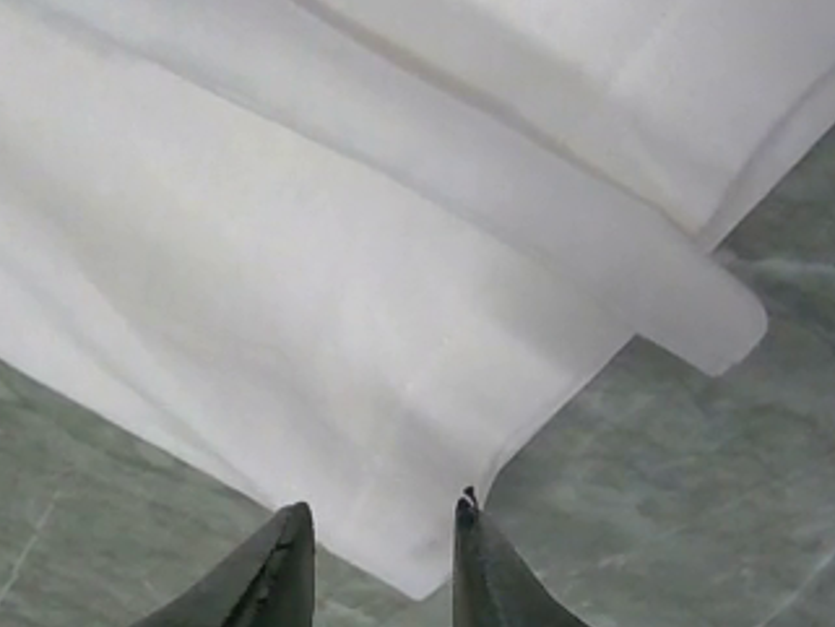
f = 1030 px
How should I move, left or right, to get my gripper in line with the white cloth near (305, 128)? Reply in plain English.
Left for the white cloth near (305, 128).
